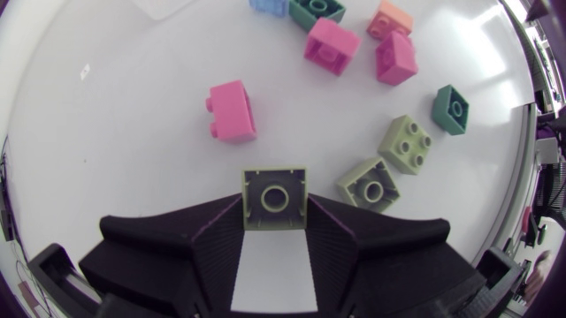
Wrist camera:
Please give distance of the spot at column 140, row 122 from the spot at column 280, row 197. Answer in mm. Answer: Roughly 129 mm.
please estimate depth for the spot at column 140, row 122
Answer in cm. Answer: 13.8 cm from the camera.
